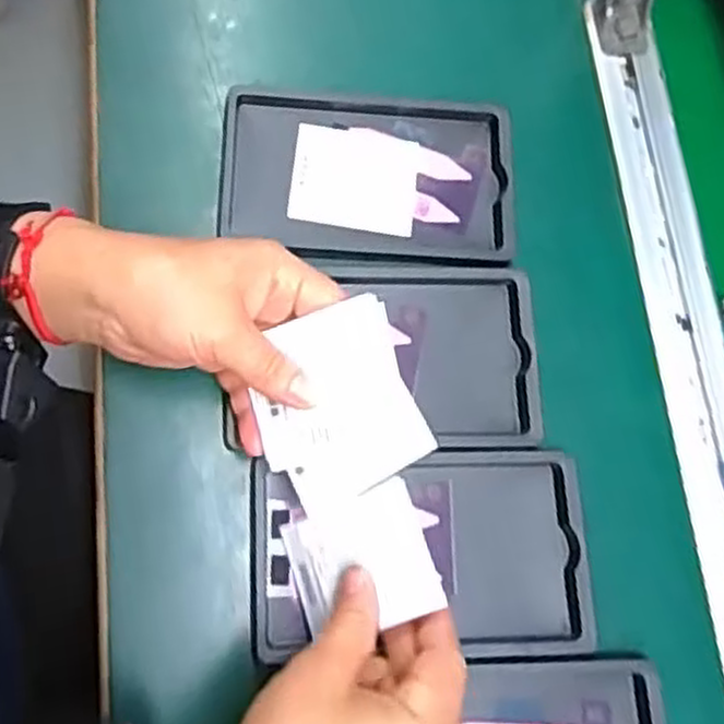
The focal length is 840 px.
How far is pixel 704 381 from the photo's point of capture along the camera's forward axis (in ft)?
1.59

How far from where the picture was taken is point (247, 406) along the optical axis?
1.307 ft

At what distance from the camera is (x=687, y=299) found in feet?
1.61

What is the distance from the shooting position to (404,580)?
1.408 ft

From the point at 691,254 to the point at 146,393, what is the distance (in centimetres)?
31.2

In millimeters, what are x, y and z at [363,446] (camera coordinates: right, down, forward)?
(-2, 32, 368)

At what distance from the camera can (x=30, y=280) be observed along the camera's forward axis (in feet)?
1.15

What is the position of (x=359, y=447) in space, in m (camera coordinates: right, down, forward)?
(-0.003, 0.033, 0.369)

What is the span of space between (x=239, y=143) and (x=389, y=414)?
0.18 metres

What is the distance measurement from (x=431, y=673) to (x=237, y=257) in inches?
7.14

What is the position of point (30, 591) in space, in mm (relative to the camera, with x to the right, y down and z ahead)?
(-195, 129, 496)

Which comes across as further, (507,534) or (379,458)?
(507,534)

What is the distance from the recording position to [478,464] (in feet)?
1.44

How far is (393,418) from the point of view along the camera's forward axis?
14.33 inches

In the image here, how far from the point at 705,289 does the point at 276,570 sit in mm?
280

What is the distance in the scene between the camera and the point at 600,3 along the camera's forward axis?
19.42 inches

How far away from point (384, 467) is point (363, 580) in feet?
0.18

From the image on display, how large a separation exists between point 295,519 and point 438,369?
0.346ft

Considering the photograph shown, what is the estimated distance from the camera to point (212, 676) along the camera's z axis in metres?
0.41
